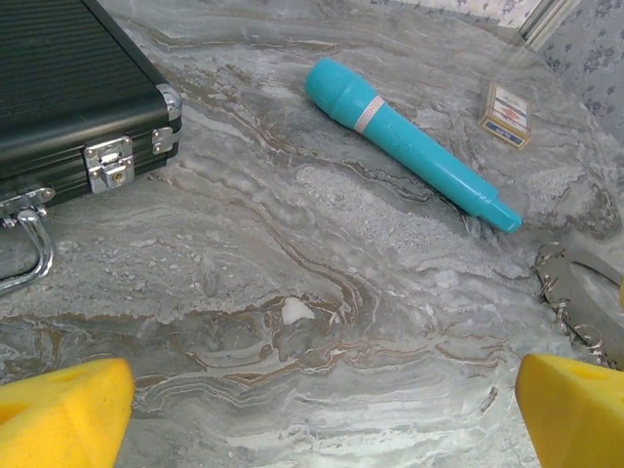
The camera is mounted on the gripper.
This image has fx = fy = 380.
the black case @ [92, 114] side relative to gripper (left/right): left
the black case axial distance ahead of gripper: 6 inches
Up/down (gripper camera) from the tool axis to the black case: up
